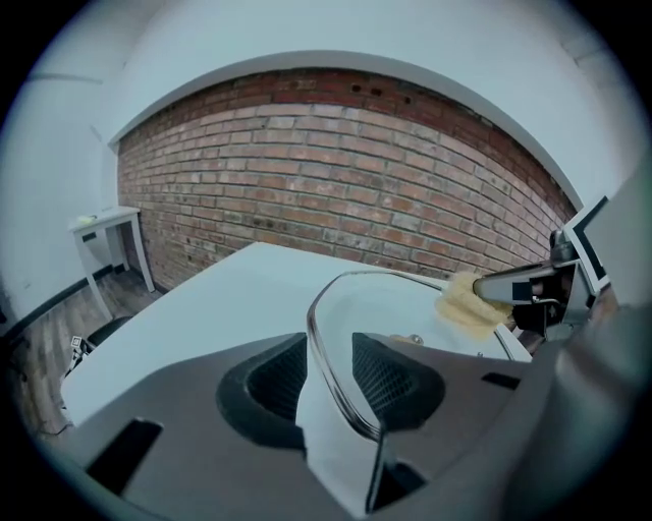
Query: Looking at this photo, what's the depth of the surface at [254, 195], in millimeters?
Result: 574 mm
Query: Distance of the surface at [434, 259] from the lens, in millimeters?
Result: 565 mm
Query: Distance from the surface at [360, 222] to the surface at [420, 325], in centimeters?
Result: 40.4 cm
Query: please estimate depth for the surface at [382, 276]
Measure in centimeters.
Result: 43.4 cm
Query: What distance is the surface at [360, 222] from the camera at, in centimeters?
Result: 55.8 cm
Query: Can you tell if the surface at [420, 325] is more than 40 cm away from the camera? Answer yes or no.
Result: No
